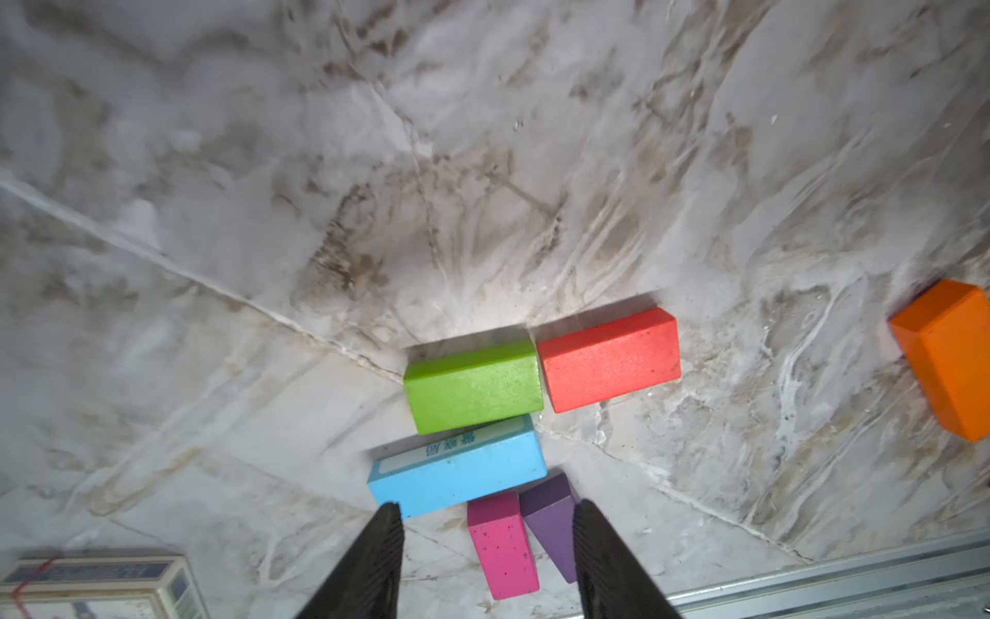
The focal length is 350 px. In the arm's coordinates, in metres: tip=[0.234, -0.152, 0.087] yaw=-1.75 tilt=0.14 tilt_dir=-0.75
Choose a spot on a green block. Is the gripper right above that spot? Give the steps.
Green block: at (476, 388)
Spot straight below the gripper: (477, 389)
Error right in the image ≈ -0.001 m
Error up in the image ≈ 0.000 m
Image right, in the arm's axes = (cos(yaw), sin(yaw)) = (cos(-1.75), sin(-1.75)) = (-0.178, -0.984)
Image up, in the arm's axes = (-sin(yaw), cos(yaw)) = (0.984, -0.178)
Move = error right × image right + error up × image up = -0.001 × (-0.178, -0.984) + 0.000 × (0.984, -0.178) = (0.000, 0.001) m
New position = tip + move = (0.234, -0.152) + (0.000, 0.001) = (0.234, -0.151) m
Distance to move = √(0.000² + 0.001²) = 0.001 m
Lined up (within 0.02 m)? 0.001 < 0.02, so yes
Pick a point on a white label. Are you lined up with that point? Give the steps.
White label: at (445, 448)
Spot straight below the gripper: (477, 389)
Error right in the image ≈ -0.016 m
Error up in the image ≈ -0.035 m
Image right, in the arm's axes = (cos(yaw), sin(yaw)) = (cos(-1.75), sin(-1.75)) = (-0.178, -0.984)
Image up, in the arm's axes = (-sin(yaw), cos(yaw)) = (0.984, -0.178)
Move = error right × image right + error up × image up = -0.016 × (-0.178, -0.984) + (-0.035) × (0.984, -0.178) = (-0.032, 0.022) m
New position = tip + move = (0.234, -0.152) + (-0.032, 0.022) = (0.202, -0.130) m
Distance to move = √((-0.032)² + 0.022²) = 0.039 m
Lined up (within 0.02 m)? 0.039 ≥ 0.02, so no
